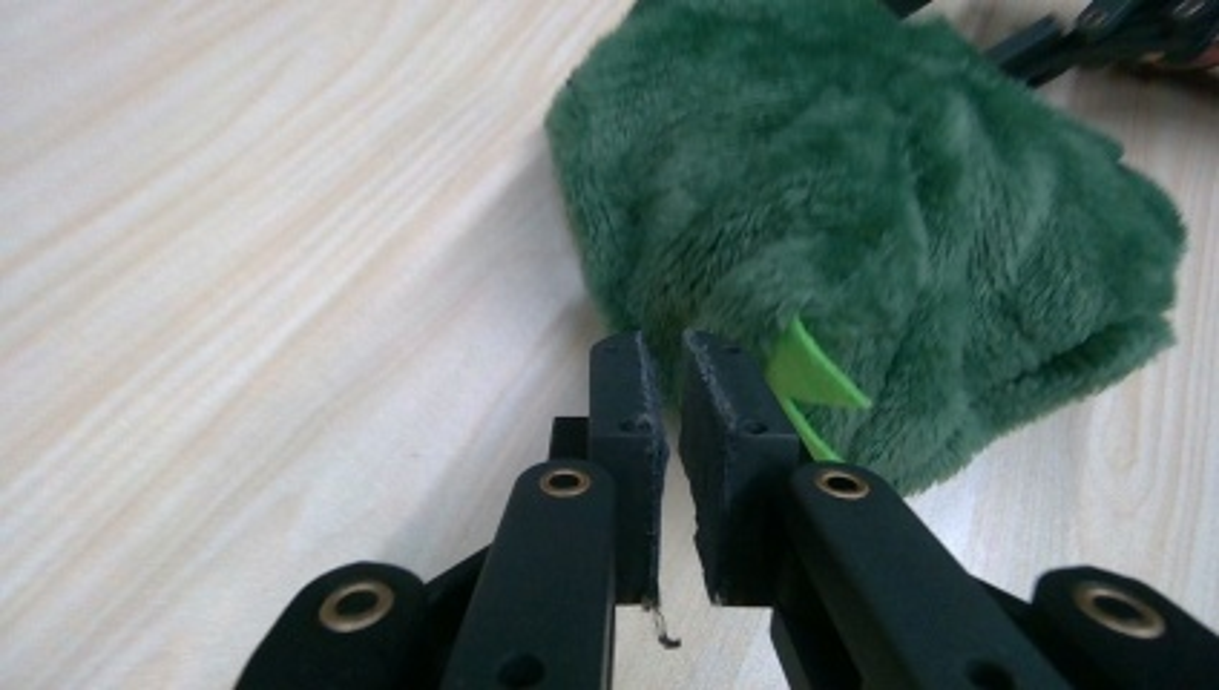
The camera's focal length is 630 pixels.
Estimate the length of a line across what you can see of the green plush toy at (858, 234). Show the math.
Real size ≈ 13.9 cm
Edge pixels: (592, 51), (1087, 392)
Apparent size = √((1087 − 592)² + (392 − 51)²) = 601 px
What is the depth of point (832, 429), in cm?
11.8
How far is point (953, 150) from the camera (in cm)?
12.5
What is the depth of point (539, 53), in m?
0.245
